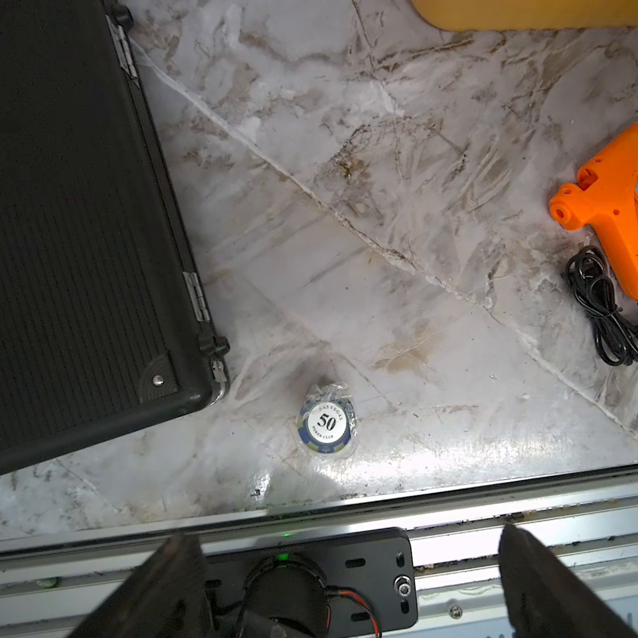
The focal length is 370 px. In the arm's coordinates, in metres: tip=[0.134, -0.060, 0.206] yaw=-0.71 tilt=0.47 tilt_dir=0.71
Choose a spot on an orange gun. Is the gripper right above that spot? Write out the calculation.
Orange gun: pixel (600, 203)
Going straight down, the gripper lands at: (333, 417)
Error right in the picture ≈ 0.199 m
Error up in the picture ≈ 0.142 m
Picture right, in the arm's axes = (cos(yaw), sin(yaw)) = (cos(-0.71), sin(-0.71)) = (0.758, -0.652)
Picture up, in the arm's axes = (-sin(yaw), cos(yaw)) = (0.652, 0.758)
Move = error right · picture right + error up · picture up = 0.199 · (0.758, -0.652) + 0.142 · (0.652, 0.758) = (0.243, -0.022) m
Target = tip + move = (0.134, -0.060) + (0.243, -0.022) = (0.377, -0.082) m
Length of the move = √(0.243² + (-0.022)²) = 0.244 m
Lined up (within 0.02 m)? 0.244 ≥ 0.02, so no
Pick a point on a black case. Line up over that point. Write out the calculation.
Black case: pixel (19, 328)
Going straight down, the gripper lands at: (333, 417)
Error right in the picture ≈ -0.185 m
Error up in the picture ≈ 0.057 m
Picture right, in the arm's axes = (cos(yaw), sin(yaw)) = (cos(-0.71), sin(-0.71)) = (0.758, -0.652)
Picture up, in the arm's axes = (-sin(yaw), cos(yaw)) = (0.652, 0.758)
Move = error right · picture right + error up · picture up = -0.185 · (0.758, -0.652) + 0.057 · (0.652, 0.758) = (-0.103, 0.164) m
Target = tip + move = (0.134, -0.060) + (-0.103, 0.164) = (0.031, 0.104) m
Length of the move = √((-0.103)² + 0.164²) = 0.194 m
Lined up already (within 0.02 m)? 0.194 ≥ 0.02, so no
